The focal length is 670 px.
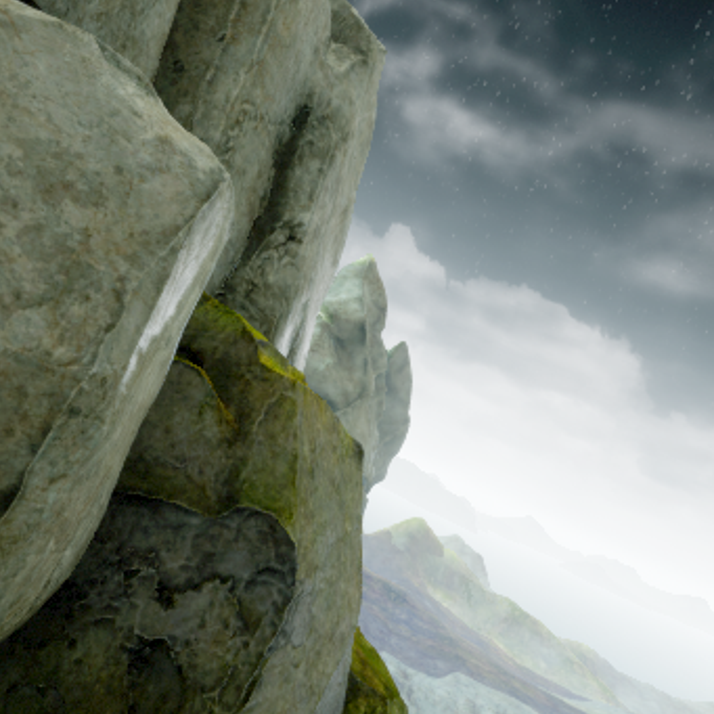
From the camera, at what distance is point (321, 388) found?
2378 inches

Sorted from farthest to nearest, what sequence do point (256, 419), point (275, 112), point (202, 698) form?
point (275, 112)
point (256, 419)
point (202, 698)

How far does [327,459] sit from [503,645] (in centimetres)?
7105

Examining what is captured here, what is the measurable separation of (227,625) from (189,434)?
8.08ft

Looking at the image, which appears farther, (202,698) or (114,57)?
(202,698)

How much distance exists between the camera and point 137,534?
7.90m

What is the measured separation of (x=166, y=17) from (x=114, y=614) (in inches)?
303

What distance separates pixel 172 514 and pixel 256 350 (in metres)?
2.83

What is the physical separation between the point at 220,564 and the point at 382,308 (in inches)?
2403

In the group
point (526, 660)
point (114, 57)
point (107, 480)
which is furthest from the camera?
point (526, 660)

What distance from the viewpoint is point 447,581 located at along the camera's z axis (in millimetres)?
79036

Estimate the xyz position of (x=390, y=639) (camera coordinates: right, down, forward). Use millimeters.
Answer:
(2450, 22673, 53052)

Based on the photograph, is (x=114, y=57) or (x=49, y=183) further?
(x=114, y=57)

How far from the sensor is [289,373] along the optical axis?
10682 mm

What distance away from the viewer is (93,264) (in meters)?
4.77

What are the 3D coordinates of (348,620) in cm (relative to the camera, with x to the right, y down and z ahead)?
(-18, 422, 1054)

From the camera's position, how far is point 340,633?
10.2 metres

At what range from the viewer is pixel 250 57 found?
10.6m

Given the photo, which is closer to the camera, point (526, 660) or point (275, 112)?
point (275, 112)

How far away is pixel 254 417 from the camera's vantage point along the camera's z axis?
29.7ft

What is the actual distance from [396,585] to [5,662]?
63056 mm

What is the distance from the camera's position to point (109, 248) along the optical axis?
4889mm

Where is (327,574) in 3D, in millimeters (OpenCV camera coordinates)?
(-475, 3248, 9810)
